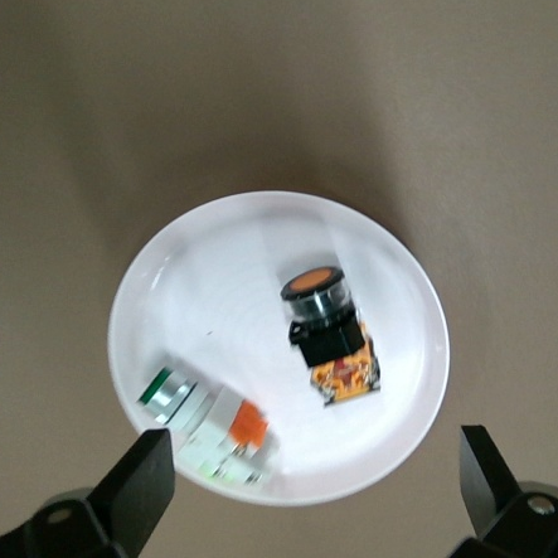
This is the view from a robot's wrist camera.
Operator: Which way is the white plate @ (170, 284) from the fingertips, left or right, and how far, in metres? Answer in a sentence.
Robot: With respect to the gripper tips, the lateral displacement of the white plate @ (170, 284) is 0.085 m to the left.
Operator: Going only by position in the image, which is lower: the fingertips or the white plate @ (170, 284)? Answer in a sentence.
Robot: The fingertips are lower in the image.
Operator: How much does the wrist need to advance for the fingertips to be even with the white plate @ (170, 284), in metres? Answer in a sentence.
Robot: Ignoring sideways offset, the white plate @ (170, 284) is ahead of the fingertips along the tool axis by 0.106 m.
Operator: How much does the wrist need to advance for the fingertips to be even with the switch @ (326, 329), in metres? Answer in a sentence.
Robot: Projected onto the approach axis, the distance from the fingertips to the switch @ (326, 329) comes to 0.086 m.
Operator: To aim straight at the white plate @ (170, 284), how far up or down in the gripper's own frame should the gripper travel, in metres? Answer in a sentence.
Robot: The vertical component of the white plate @ (170, 284)'s offset from the gripper axis, in the wrist image, is 0.034 m up.
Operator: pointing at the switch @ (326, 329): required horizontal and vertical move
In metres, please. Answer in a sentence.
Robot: For a straight-on approach to the switch @ (326, 329), shift the end effector 0.001 m to the right and 0.014 m up.
